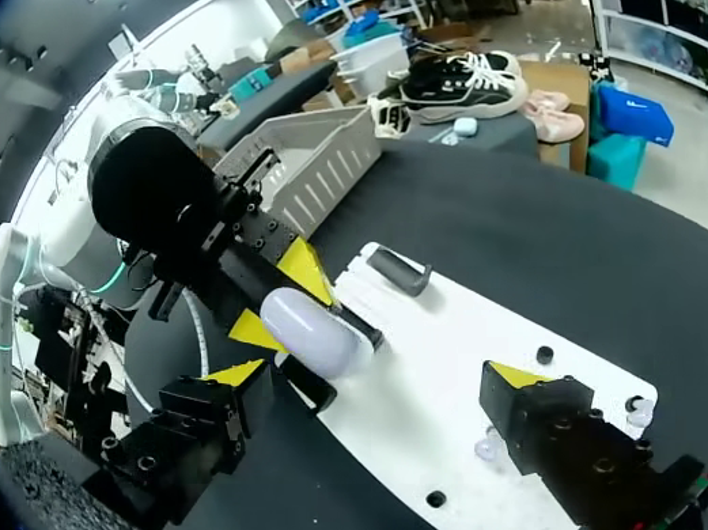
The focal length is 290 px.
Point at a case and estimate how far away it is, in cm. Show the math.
Location: (310, 333)
Edge pixels: (296, 357), (329, 311)
Size in pixels = sqrt((329 - 296)^2 + (357 - 311)^2) = 57 px
True size: about 2.3 cm
Depth = focal length * true size / size in pixels = 290 * 2.3 / 57 = 11.7 cm
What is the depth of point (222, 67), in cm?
320.1
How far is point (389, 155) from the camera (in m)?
0.40
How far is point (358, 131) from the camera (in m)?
0.35
